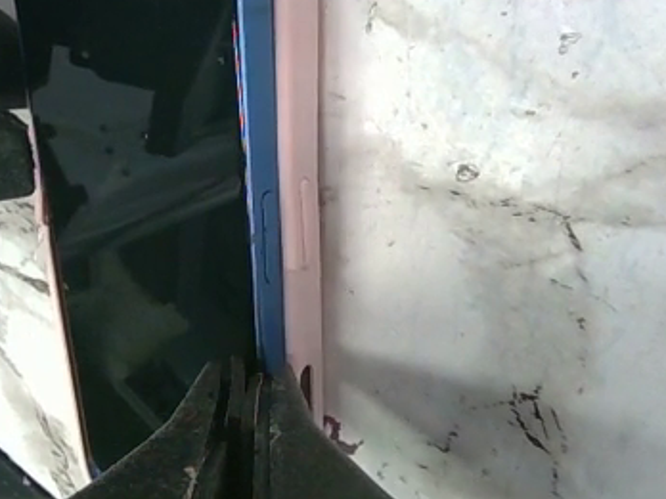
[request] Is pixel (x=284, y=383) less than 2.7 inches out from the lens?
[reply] No
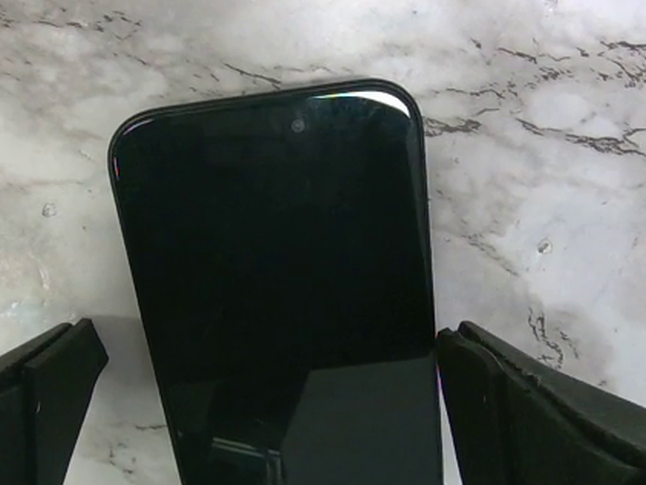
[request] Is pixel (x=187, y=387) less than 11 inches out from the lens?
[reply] Yes
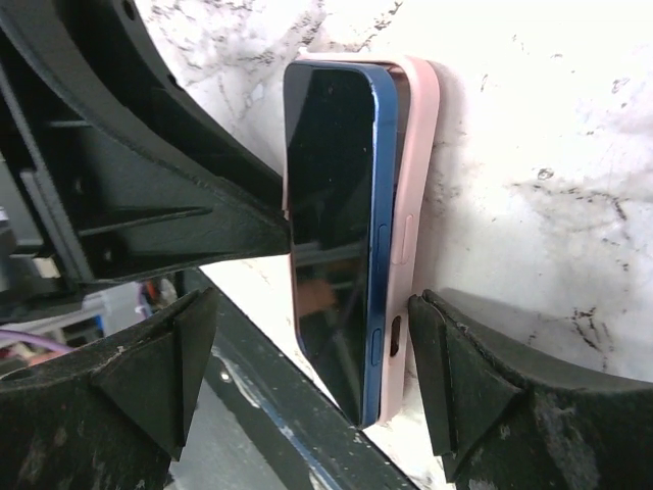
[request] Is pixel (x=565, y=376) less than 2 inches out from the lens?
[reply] No
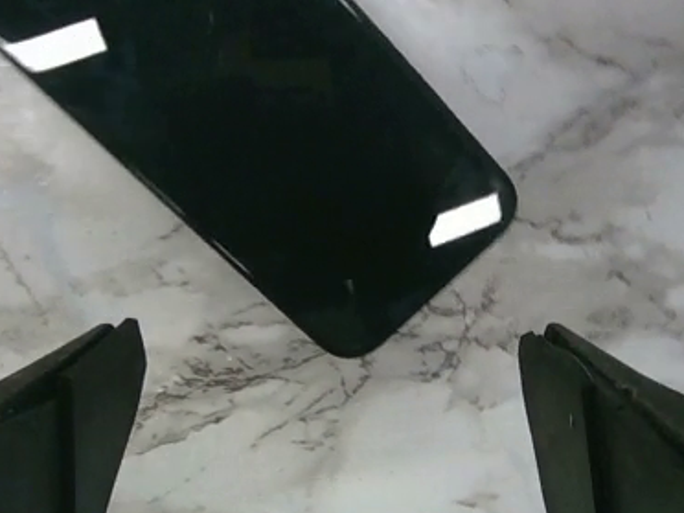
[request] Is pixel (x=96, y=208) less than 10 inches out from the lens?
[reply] Yes
